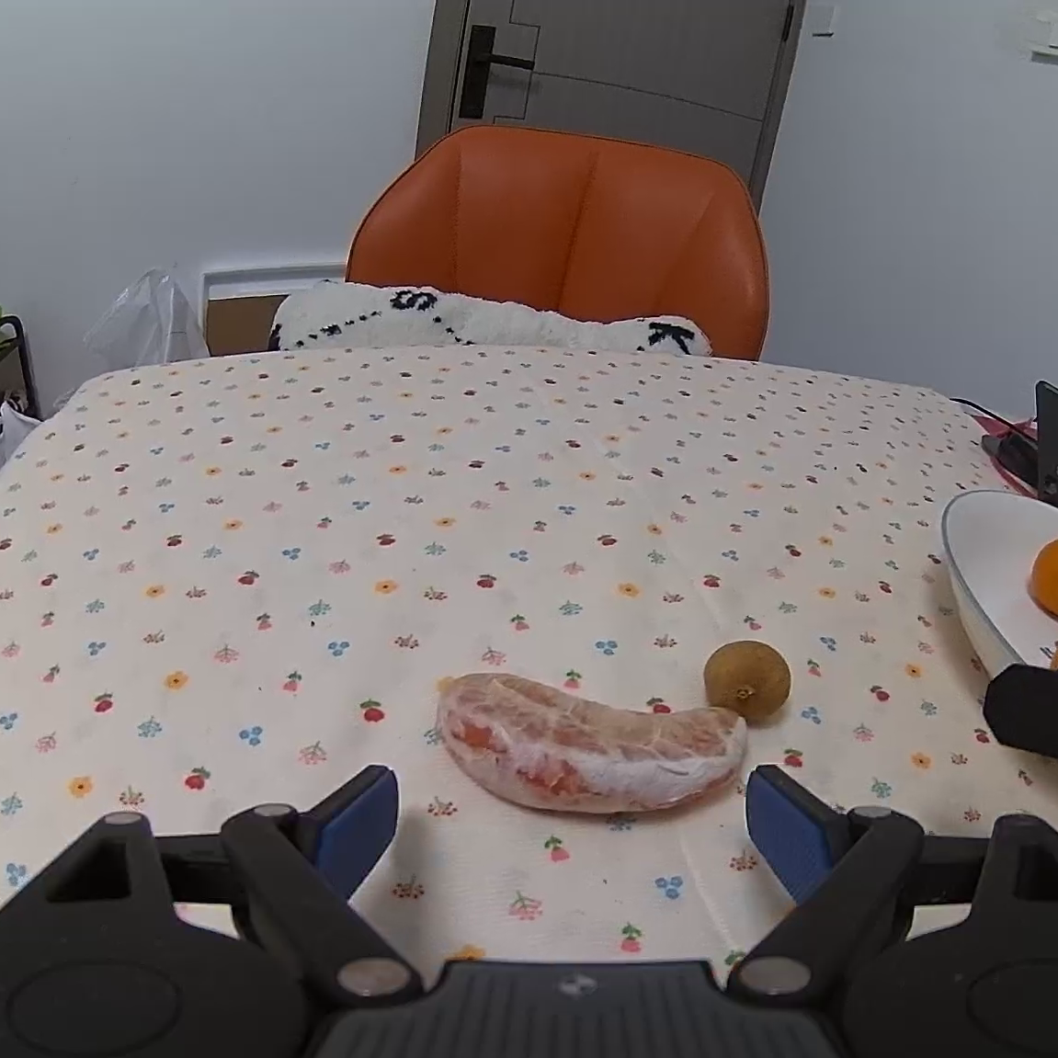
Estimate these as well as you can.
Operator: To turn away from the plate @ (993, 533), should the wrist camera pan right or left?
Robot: left
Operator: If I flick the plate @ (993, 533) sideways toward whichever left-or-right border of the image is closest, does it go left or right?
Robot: right
